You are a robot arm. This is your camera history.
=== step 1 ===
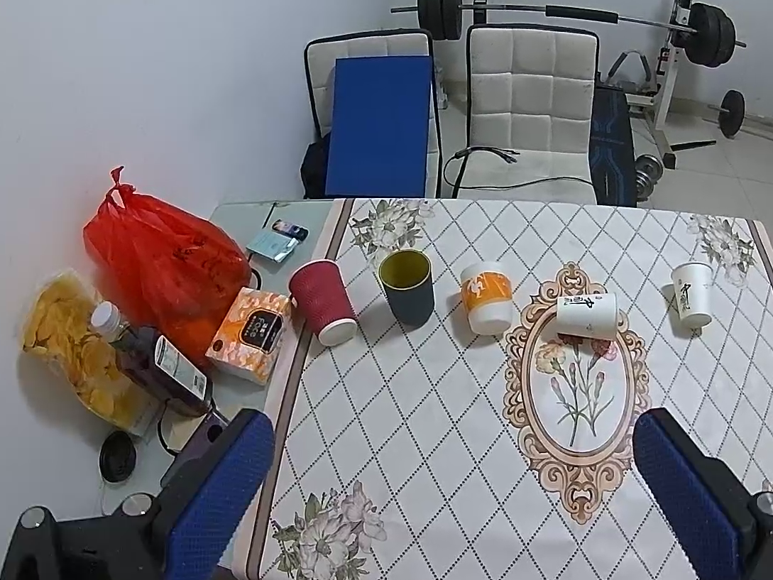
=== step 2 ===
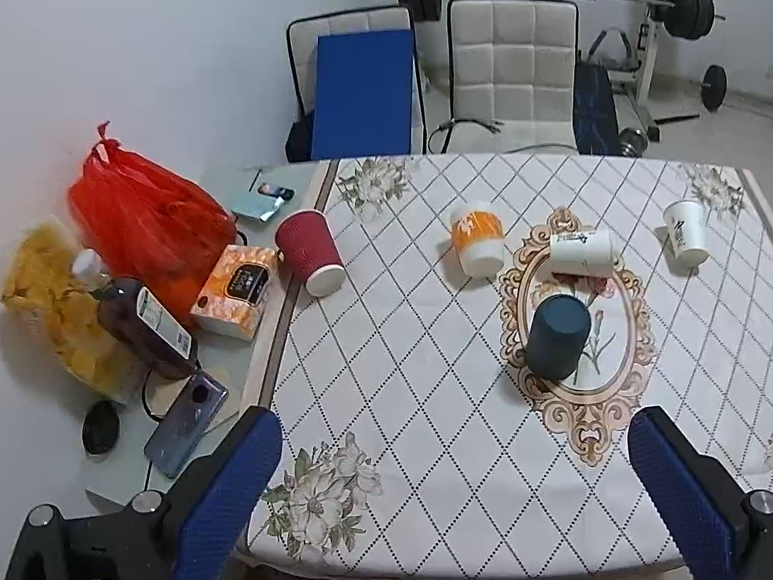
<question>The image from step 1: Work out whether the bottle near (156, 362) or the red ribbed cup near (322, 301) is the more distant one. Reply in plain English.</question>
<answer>The red ribbed cup, it's more distant.</answer>
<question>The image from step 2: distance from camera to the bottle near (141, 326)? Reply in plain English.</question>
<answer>It's roughly 452 millimetres from the lens.</answer>
